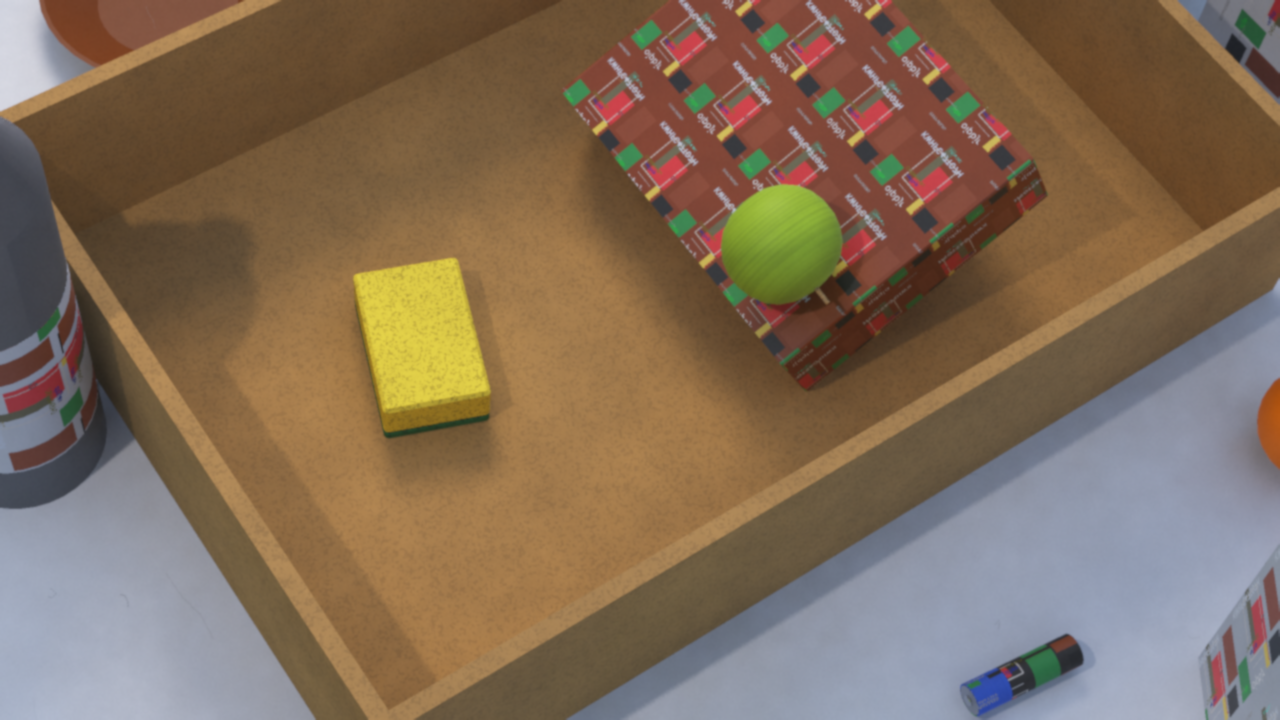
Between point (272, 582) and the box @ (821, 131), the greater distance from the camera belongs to the box @ (821, 131).
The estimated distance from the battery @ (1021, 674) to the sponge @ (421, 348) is 0.36 m.
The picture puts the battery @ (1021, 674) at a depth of 1.18 m.
